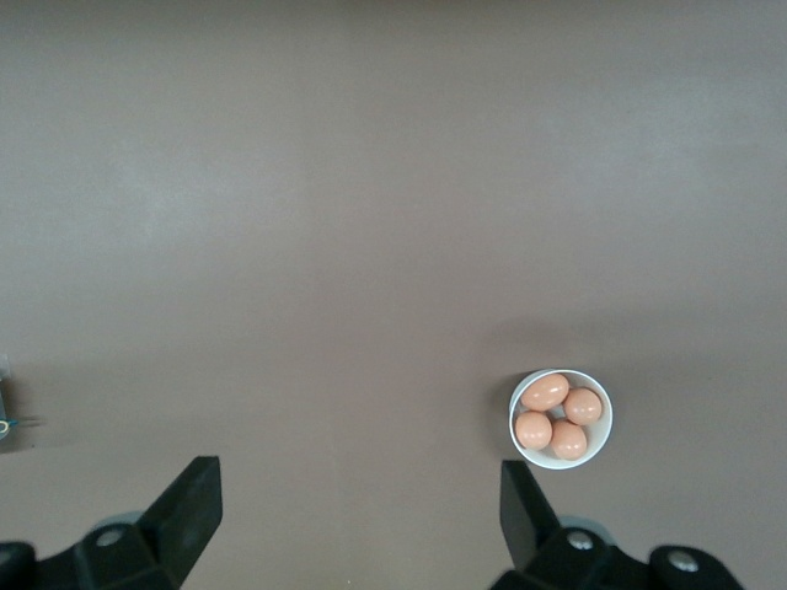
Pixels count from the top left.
the egg @ (547,392) offset left or right of the gripper (cm) = right: 18.4
approach-axis distance from the gripper tips to the egg @ (547,392) (cm) = 36.1
